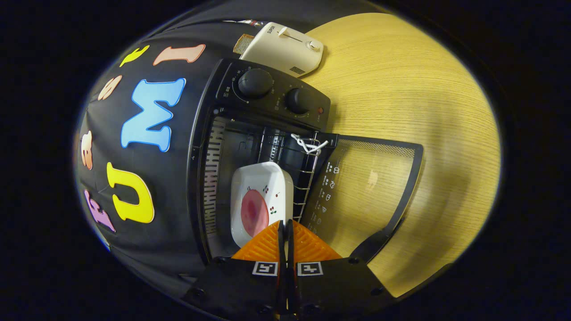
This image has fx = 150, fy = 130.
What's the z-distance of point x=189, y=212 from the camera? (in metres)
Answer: 0.124
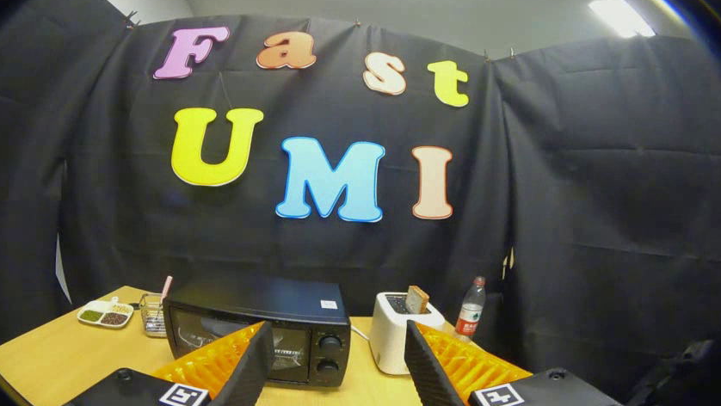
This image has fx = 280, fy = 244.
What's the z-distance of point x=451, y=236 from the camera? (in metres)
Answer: 1.020
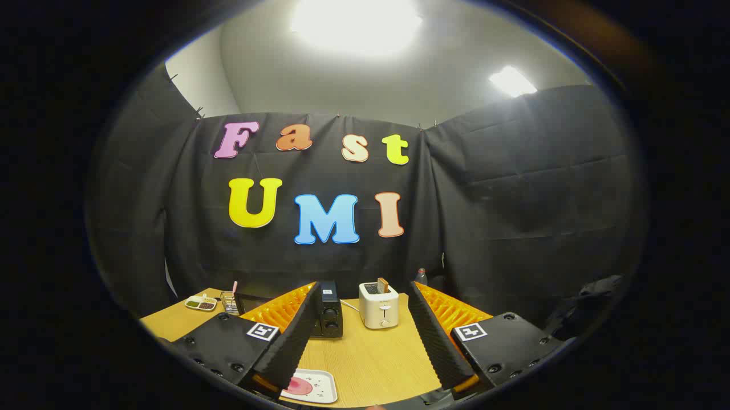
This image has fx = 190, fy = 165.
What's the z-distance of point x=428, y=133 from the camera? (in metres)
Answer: 1.300
